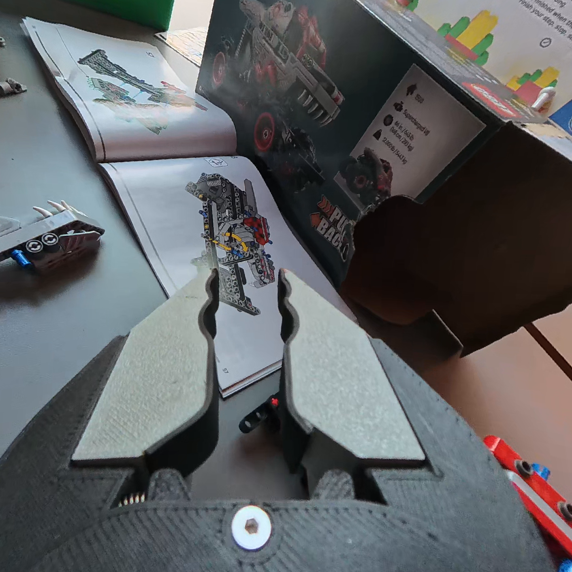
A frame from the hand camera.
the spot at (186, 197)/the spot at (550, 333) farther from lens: spot at (550, 333)
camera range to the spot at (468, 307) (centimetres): 27.8
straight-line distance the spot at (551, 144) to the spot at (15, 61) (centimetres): 38.2
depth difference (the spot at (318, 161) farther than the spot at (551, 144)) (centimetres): 7.8
